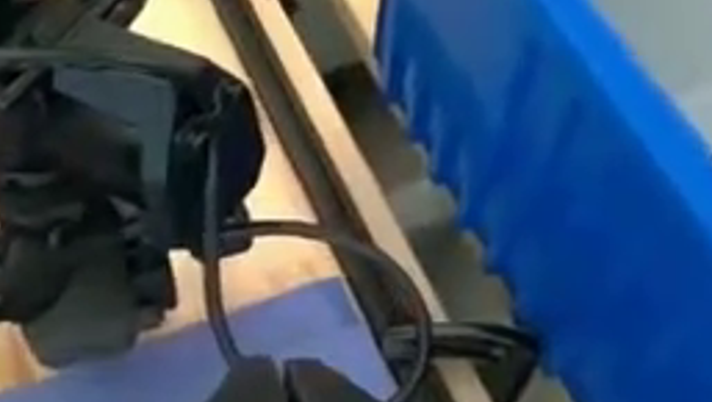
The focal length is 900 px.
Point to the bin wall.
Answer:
[627,300]

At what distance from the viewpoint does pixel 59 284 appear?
0.373m

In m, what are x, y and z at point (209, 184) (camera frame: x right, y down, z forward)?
(-0.057, -0.006, 0.345)

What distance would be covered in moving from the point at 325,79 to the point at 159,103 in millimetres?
300

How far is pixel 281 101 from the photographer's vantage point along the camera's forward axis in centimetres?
58.2

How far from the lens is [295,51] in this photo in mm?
603

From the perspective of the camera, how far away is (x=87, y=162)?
1.092 feet

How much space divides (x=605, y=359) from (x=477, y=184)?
112mm

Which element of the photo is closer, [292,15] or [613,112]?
[613,112]

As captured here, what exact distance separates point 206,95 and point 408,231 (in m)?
0.242

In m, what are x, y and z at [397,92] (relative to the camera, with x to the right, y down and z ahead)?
(0.022, -0.063, 0.547)

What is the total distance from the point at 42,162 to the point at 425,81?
22.6 cm

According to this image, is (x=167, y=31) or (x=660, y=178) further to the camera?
(x=167, y=31)

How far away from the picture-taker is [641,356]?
37.7 centimetres

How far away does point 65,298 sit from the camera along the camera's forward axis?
374 millimetres

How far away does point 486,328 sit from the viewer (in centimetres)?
48.0

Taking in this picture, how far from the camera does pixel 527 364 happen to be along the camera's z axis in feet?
1.590

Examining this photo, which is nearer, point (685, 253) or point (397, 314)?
point (685, 253)
